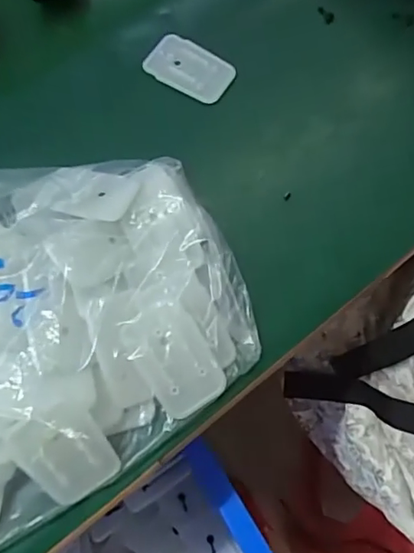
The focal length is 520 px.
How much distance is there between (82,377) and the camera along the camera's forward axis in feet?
1.028

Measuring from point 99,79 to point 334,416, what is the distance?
37.4cm

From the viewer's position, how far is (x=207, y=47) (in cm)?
42.0

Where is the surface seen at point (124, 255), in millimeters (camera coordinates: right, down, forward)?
(-55, -14, 343)

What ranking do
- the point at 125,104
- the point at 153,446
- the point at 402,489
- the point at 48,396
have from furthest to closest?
the point at 125,104 > the point at 402,489 > the point at 153,446 > the point at 48,396

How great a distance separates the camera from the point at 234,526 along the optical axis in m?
0.410

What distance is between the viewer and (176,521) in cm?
48.8

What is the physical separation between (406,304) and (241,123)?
231mm

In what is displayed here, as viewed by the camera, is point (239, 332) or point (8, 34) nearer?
point (239, 332)

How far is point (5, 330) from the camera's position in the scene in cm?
30.8

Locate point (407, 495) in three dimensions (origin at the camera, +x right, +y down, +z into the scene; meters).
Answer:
(0.162, 0.176, 0.426)

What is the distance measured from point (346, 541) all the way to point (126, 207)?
51.5 cm

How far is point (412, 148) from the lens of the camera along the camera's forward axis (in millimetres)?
521

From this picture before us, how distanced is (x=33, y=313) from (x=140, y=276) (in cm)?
7.1

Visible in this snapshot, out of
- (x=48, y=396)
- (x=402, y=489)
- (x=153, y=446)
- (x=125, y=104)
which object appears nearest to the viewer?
(x=48, y=396)

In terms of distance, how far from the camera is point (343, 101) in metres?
0.483

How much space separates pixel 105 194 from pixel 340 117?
261 millimetres

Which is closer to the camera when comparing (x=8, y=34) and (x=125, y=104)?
(x=8, y=34)

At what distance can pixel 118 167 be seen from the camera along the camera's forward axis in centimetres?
37.7

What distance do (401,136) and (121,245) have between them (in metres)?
0.330

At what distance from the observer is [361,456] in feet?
1.450

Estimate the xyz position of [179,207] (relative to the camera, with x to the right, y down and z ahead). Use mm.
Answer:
(-19, -48, 357)

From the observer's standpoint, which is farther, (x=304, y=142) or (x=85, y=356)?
(x=304, y=142)
